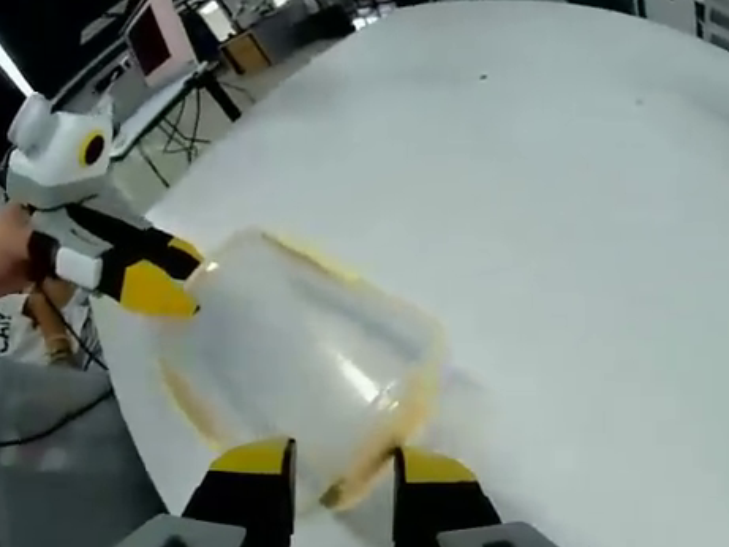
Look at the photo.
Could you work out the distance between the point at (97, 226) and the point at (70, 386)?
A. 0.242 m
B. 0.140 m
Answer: A
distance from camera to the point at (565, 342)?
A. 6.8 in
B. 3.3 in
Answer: A
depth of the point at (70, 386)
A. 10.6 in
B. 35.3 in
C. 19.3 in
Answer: A
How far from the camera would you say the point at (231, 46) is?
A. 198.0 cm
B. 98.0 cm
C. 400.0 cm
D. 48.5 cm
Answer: C
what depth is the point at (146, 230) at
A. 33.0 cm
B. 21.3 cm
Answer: B
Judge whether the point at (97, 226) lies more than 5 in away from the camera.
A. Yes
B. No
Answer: A
